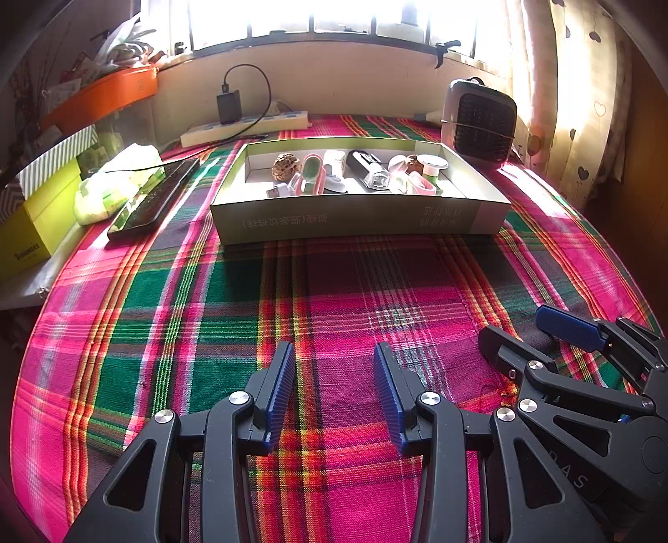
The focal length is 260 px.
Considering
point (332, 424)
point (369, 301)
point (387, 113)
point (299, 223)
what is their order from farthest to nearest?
point (387, 113) → point (299, 223) → point (369, 301) → point (332, 424)

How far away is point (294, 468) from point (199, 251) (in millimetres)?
166

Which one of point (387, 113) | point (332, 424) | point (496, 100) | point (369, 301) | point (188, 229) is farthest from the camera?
point (387, 113)

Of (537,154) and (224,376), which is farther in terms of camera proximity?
(537,154)

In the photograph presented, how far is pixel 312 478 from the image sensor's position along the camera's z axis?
0.286ft

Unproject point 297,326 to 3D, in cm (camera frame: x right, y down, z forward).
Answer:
(-2.0, 2.4, 14.0)

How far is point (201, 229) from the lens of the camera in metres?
0.201

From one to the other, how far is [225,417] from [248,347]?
66 mm

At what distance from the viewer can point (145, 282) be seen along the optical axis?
16.0 cm

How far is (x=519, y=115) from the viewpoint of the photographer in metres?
0.381

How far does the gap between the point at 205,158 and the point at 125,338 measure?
0.310 m

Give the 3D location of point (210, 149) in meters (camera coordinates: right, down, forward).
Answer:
(-0.213, -0.232, 0.363)

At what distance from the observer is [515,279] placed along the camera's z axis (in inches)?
6.60

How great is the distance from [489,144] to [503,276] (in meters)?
0.250

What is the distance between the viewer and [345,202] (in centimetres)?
16.6

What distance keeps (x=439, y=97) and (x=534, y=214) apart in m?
0.453

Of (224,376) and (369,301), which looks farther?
(369,301)

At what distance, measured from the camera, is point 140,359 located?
0.119 metres

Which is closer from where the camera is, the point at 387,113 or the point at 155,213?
the point at 155,213

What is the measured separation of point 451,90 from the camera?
257mm

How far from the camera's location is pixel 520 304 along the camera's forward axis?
0.150 metres

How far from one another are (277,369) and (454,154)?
0.290 metres

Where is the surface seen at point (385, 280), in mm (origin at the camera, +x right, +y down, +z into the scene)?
(33, -3, 164)
